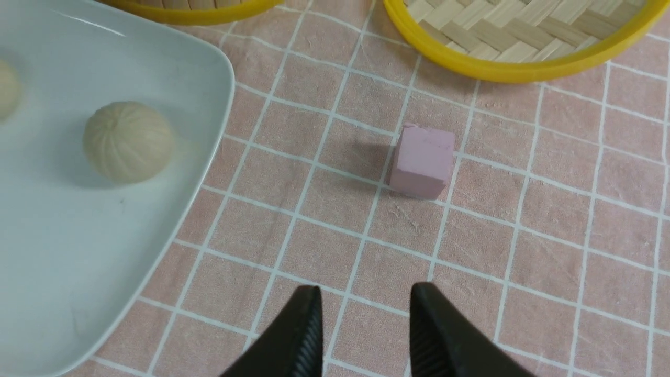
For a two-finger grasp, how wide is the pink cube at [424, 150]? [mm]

37 mm.

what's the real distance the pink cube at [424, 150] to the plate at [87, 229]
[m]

0.218 m.

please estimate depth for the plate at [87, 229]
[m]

0.299 m.

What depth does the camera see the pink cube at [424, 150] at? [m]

0.300 m.

